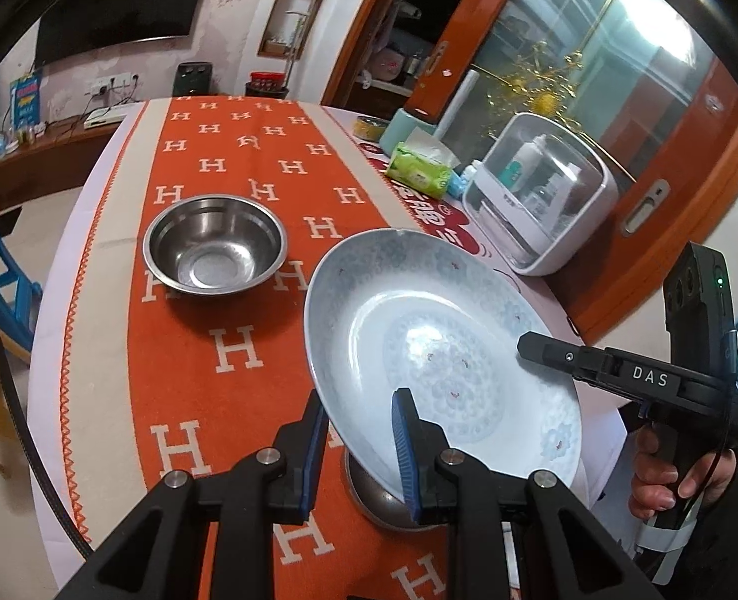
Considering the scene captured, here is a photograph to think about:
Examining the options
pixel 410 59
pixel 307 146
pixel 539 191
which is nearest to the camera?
pixel 539 191

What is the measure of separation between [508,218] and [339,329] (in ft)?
1.72

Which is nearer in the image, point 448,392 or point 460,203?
point 448,392

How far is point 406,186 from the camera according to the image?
0.62 metres

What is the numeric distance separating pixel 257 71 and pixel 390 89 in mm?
821

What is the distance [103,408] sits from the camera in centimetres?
17.4

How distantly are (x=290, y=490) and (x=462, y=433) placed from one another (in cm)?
10.2

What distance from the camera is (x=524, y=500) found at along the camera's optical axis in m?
0.06

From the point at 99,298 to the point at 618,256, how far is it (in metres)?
0.84

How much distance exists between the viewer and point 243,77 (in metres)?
1.42

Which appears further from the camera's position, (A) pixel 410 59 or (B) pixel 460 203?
(A) pixel 410 59

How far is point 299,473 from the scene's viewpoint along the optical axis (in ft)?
0.23

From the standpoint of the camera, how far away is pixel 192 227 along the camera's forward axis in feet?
0.99

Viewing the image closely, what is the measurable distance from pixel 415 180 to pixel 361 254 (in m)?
0.49

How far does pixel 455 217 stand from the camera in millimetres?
613

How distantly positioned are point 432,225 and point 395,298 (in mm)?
410

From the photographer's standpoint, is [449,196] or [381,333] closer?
[381,333]

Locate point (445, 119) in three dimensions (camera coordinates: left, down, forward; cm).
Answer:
(-21.8, -51.4, 75.1)

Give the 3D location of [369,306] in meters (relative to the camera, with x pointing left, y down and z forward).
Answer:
(0.000, 0.004, 0.165)

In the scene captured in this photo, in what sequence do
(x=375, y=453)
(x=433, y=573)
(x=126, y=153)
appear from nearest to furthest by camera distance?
(x=375, y=453) < (x=433, y=573) < (x=126, y=153)

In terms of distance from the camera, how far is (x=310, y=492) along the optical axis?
6.7 centimetres

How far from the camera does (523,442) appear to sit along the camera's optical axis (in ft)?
0.49

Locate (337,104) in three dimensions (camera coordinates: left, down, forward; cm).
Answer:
(15.9, -106.3, 142.0)
